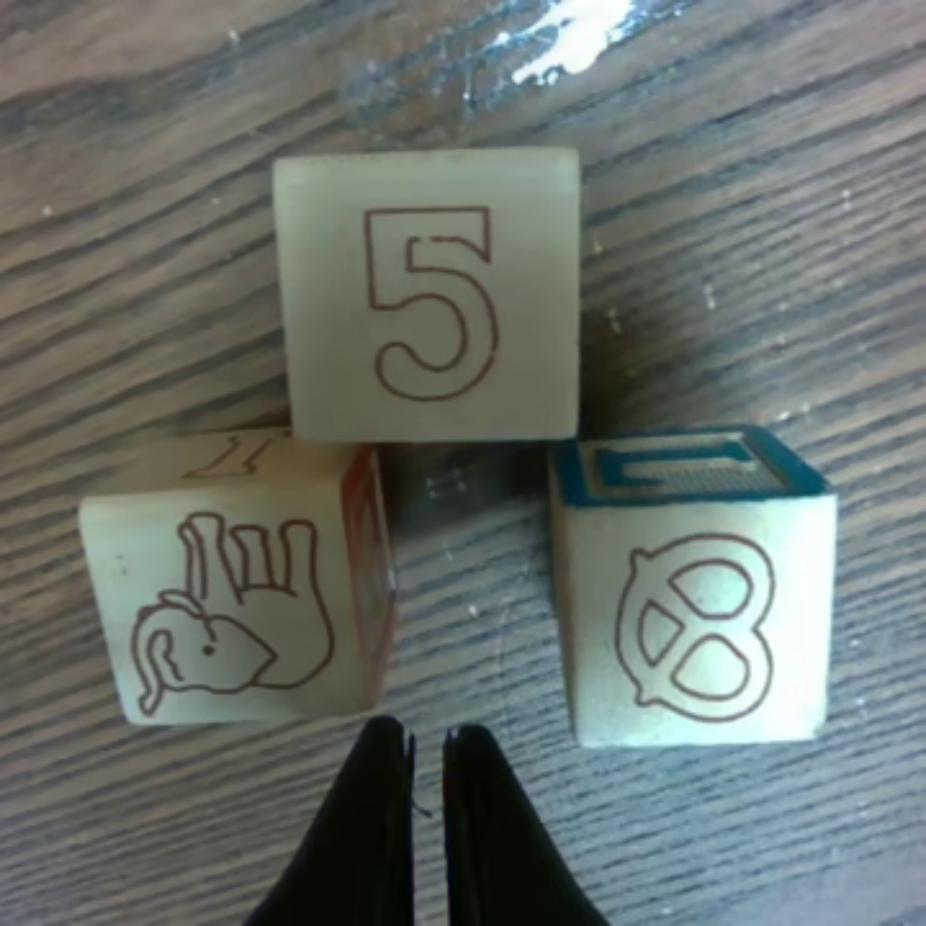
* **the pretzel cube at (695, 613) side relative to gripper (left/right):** right
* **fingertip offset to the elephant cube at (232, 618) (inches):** 1.0 left / 0.6 up / 0.3 forward
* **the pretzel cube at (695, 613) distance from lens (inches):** 3.6
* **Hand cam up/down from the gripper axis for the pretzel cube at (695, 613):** up
